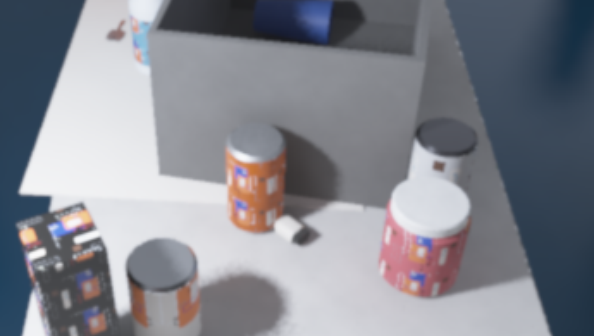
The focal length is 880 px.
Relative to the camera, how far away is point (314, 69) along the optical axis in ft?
3.17

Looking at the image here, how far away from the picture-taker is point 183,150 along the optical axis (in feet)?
3.54

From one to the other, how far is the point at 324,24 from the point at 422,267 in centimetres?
45.7

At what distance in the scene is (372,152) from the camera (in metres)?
1.03

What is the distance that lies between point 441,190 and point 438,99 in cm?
31.5

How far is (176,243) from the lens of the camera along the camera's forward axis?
2.922 ft

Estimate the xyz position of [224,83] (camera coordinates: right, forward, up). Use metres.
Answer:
(-0.081, 0.998, 0.096)

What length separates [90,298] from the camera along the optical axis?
2.651 ft

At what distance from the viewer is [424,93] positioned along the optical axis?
126.2cm

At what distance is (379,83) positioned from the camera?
3.172 ft

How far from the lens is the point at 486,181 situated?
1138 millimetres

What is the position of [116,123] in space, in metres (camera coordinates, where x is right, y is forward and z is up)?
(-0.247, 1.189, 0.062)

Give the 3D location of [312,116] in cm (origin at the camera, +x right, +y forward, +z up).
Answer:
(1.7, 101.1, 5.9)

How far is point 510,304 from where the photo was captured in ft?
3.28
